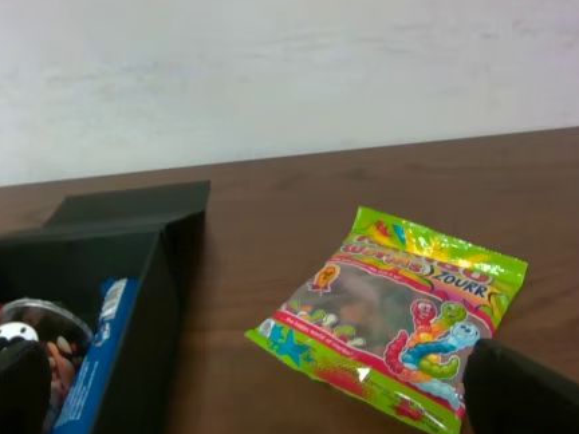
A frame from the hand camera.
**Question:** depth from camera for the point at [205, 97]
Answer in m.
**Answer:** About 0.570 m

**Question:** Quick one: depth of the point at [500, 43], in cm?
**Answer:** About 55.3 cm

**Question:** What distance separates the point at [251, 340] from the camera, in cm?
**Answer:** About 32.3 cm

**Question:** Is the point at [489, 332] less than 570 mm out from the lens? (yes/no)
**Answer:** Yes

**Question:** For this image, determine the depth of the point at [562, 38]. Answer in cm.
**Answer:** About 55.3 cm

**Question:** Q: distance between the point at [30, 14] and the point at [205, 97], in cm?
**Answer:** About 23.9 cm

